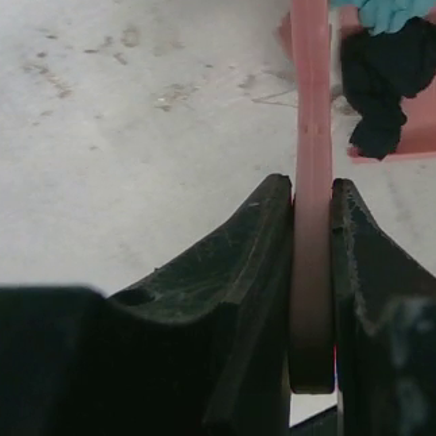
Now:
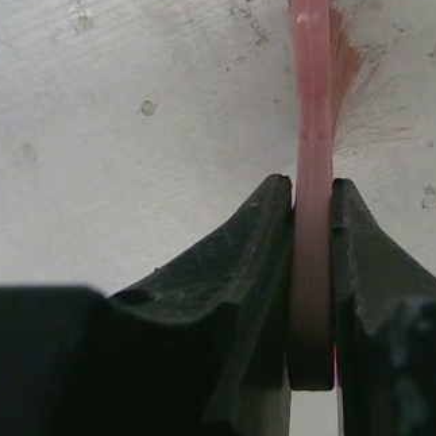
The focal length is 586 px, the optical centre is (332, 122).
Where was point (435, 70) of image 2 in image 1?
[251, 100]
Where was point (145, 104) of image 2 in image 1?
out of view
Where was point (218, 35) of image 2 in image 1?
[17, 95]
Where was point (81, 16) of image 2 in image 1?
out of view
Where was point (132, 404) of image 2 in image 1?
on the gripper
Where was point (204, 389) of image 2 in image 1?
on the gripper
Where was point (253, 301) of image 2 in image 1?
on the gripper
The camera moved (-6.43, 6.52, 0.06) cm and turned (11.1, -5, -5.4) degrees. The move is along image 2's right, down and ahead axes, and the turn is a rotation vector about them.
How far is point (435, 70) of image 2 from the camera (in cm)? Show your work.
In image 1: (251, 100)
Lens distortion: small
With the camera's turn undone = (251, 100) rotated by (-11.1, 5, 5.4) degrees = (299, 209)
Parallax in y = 209 - 70 = 139 px
Pixels from centre = 209 - 122 = 87 px
Depth = (focal length * move down - pixels from centre * move ahead) / parallax = (586 * 6.52 - 87 * 0.06) / 139 = (3820.72 - 5.22) / 139 = 3815.5 / 139 = 27.4 cm
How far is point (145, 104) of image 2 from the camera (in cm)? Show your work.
In image 1: out of view, so can't triangulate
Depth by eye ≈ 26.7 cm
